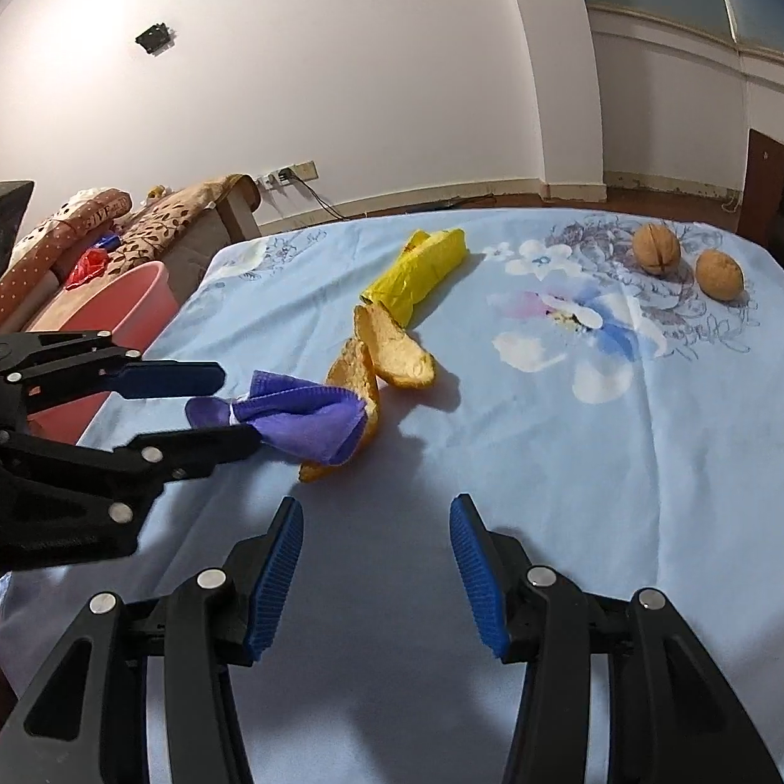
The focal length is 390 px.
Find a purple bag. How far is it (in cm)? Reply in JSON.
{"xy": [307, 422], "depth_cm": 15.5}
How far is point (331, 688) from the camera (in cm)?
10.9
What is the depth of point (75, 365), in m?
0.13
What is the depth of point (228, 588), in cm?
7.3
